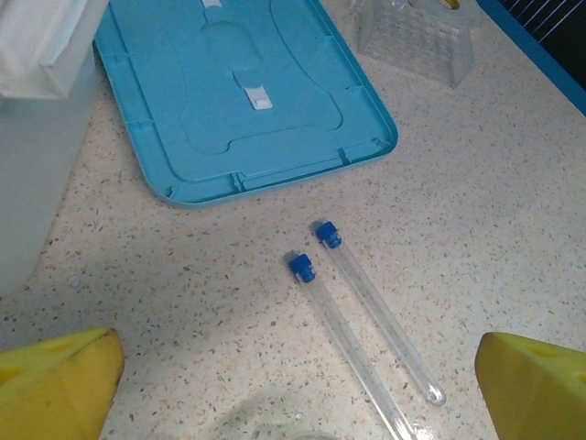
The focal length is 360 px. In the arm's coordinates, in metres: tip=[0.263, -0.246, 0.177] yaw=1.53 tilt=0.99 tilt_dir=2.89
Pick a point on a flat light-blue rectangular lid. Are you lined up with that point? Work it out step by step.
Flat light-blue rectangular lid: at (247, 110)
Where the gripper would land if lowered straight down: (222, 383)
Offset right in the picture ~ -0.002 m
Offset up in the picture ~ 0.229 m
Picture right, in the arm's axes = (cos(yaw), sin(yaw)) = (cos(1.53), sin(1.53)) = (0.041, 0.999)
Picture up, in the arm's axes = (-sin(yaw), cos(yaw)) = (-0.999, 0.041)
Move = offset right * picture right + offset up * picture up = -0.002 * (0.041, 0.999) + 0.229 * (-0.999, 0.041) = (-0.229, 0.007) m
New position = tip + move = (0.263, -0.246) + (-0.229, 0.007) = (0.034, -0.239) m
Distance to move = sqrt((-0.229)**2 + 0.007**2) = 0.229 m
Lined up (within 0.02 m)? 0.229 >= 0.02, so no
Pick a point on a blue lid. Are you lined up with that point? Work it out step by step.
Blue lid: at (229, 110)
Where the gripper would land if lowered straight down: (222, 383)
Offset right in the picture ~ -0.019 m
Offset up in the picture ~ 0.224 m
Picture right, in the arm's axes = (cos(yaw), sin(yaw)) = (cos(1.53), sin(1.53)) = (0.041, 0.999)
Picture up, in the arm's axes = (-sin(yaw), cos(yaw)) = (-0.999, 0.041)
Move = offset right * picture right + offset up * picture up = -0.019 * (0.041, 0.999) + 0.224 * (-0.999, 0.041) = (-0.225, -0.010) m
New position = tip + move = (0.263, -0.246) + (-0.225, -0.010) = (0.038, -0.256) m
Distance to move = sqrt((-0.225)**2 + (-0.010)**2) = 0.225 m
Lined up (within 0.02 m)? 0.225 >= 0.02, so no
